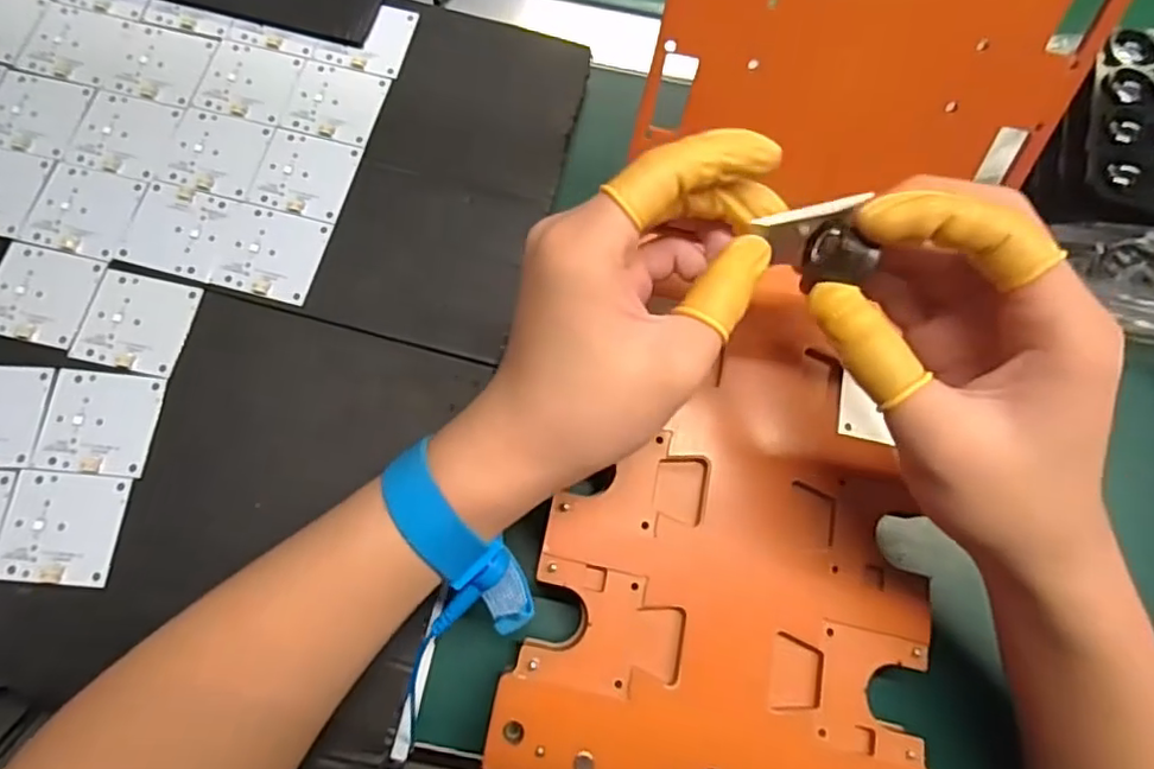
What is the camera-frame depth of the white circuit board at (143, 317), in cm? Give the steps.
Edge pixels: (85, 314), (187, 337)
True size across the view ≈ 4.8 cm
Size in the image = √((187 − 85)² + (337 − 314)²) = 105 px
Focal length ≈ 680 px
Distance from the camera = focal length × true size / size in the image = 680 × 4.8 / 105 = 31.1 cm
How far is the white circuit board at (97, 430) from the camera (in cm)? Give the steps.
Edge pixels: (44, 416), (155, 429)
True size across the view ≈ 4.9 cm
Size in the image = √((155 − 44)² + (429 − 416)²) = 112 px
Distance from the camera = focal length × true size / size in the image = 680 × 4.9 / 112 = 29.8 cm
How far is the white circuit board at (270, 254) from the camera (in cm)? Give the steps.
Edge pixels: (216, 241), (317, 269)
True size across the view ≈ 5.0 cm
Size in the image = √((317 − 216)² + (269 − 241)²) = 105 px
Distance from the camera = focal length × true size / size in the image = 680 × 5.0 / 105 = 32.4 cm
